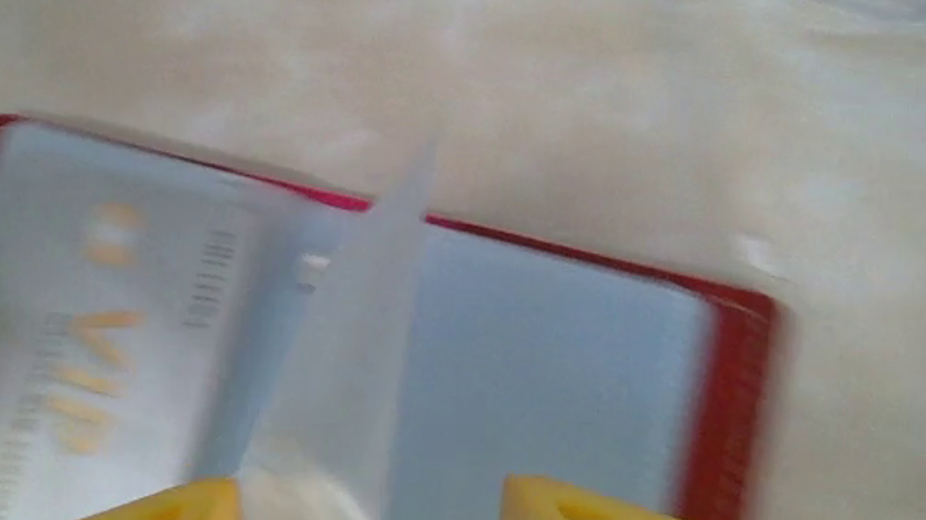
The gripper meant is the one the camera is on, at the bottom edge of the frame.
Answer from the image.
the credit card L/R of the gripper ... left
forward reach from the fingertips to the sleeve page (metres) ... 0.037
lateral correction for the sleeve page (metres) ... left 0.007
